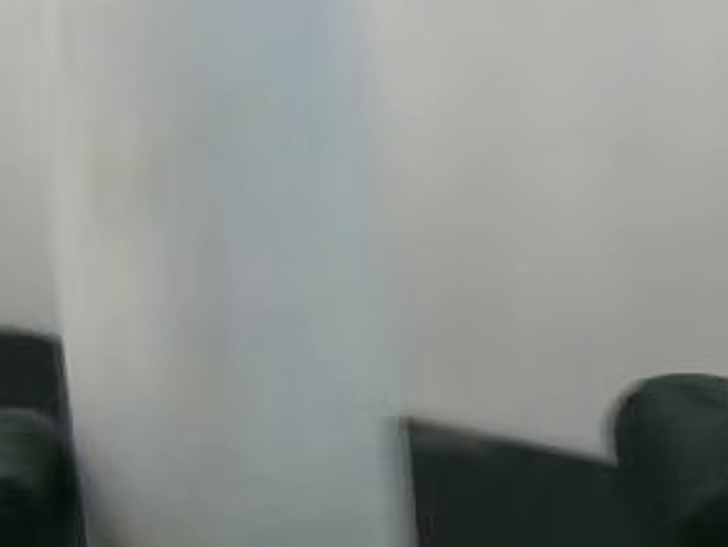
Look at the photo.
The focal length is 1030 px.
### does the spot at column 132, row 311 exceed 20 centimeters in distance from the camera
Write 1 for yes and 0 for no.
0

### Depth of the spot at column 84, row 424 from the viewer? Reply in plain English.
I'd estimate 9.0 centimeters.

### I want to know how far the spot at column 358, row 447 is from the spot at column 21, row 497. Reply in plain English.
About 2.8 centimeters.

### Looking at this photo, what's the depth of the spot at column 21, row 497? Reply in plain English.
About 7.6 centimeters from the camera.

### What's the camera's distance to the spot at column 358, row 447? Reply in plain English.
Approximately 8.6 centimeters.

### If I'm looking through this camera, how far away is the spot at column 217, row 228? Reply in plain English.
Looks like 8.3 centimeters.

